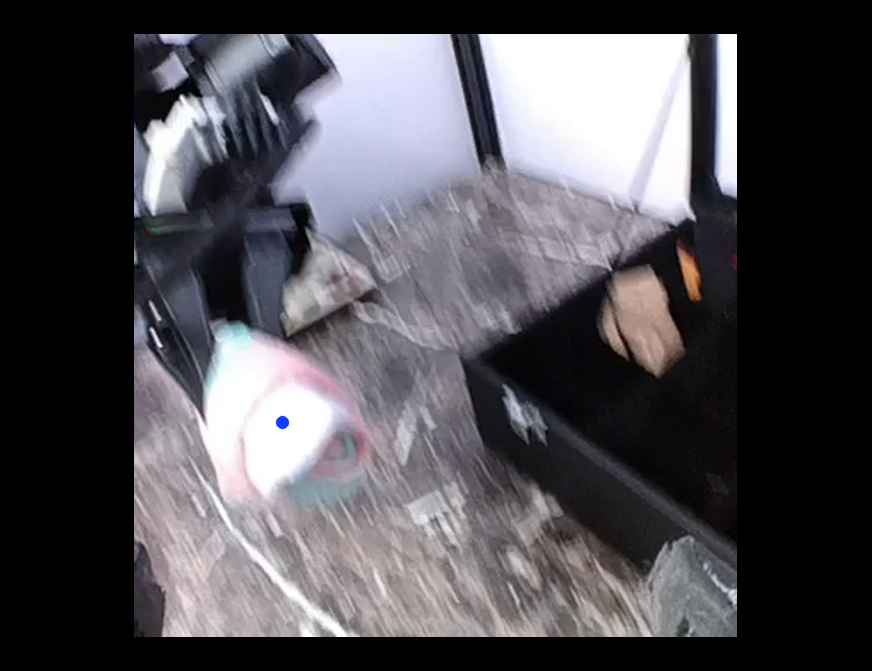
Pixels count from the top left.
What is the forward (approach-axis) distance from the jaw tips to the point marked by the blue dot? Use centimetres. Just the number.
6.8
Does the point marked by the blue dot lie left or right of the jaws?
left
